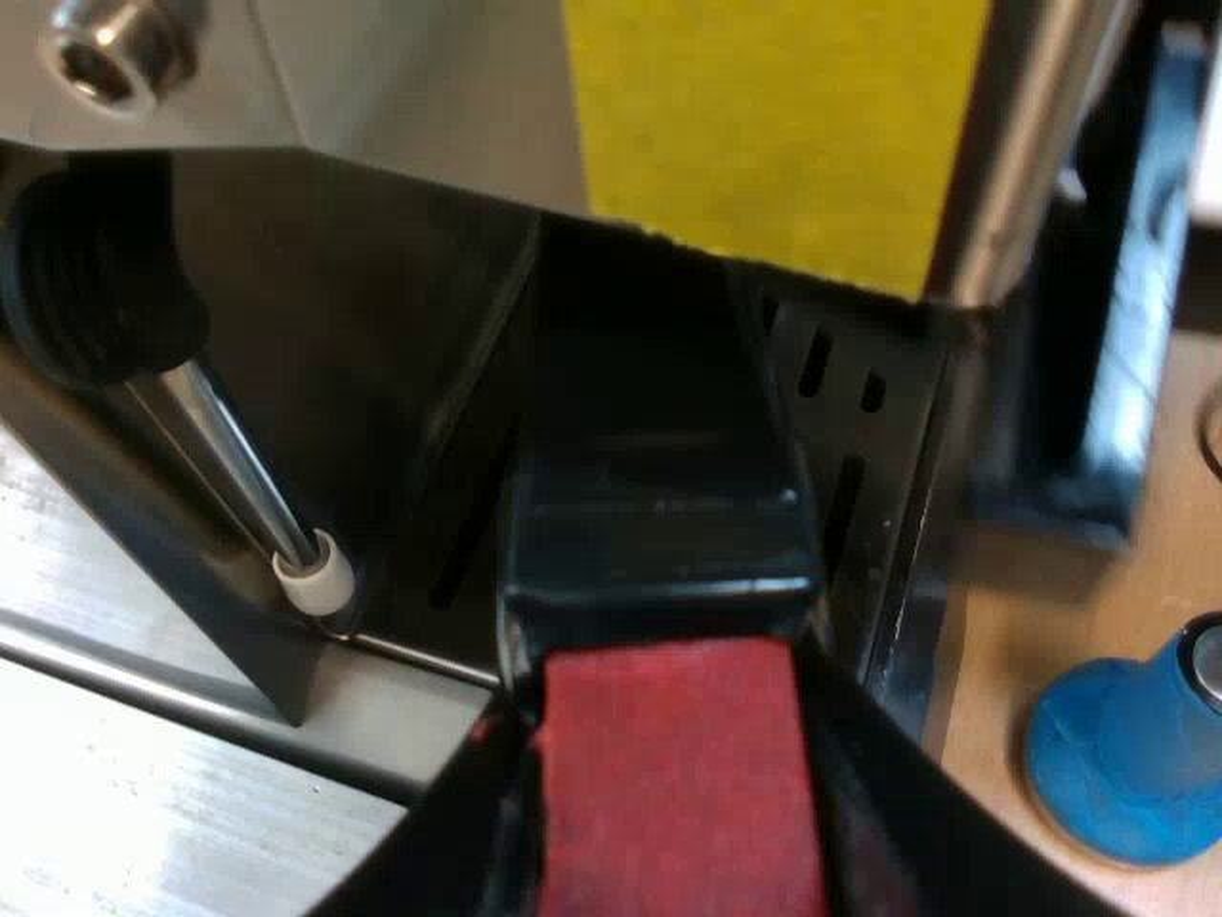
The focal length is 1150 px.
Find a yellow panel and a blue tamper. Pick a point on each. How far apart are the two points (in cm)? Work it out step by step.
Yellow panel: at (764, 115), depth ≈ 7.3 cm
Blue tamper: at (1127, 757), depth ≈ 26.2 cm
Offset across the image ≈ 13.3 cm
Depth offset = 26.2 − 7.3 = 18.9 cm
Distance = √(offset across the image² + depth offset²) = √(13.3² + 18.9²) = 23.1 cm
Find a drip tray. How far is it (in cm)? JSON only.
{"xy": [115, 650], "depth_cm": 25.3}
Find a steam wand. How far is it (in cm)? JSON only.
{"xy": [254, 470], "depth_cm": 19.1}
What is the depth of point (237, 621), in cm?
21.8
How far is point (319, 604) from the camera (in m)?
0.225
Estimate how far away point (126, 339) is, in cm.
15.0
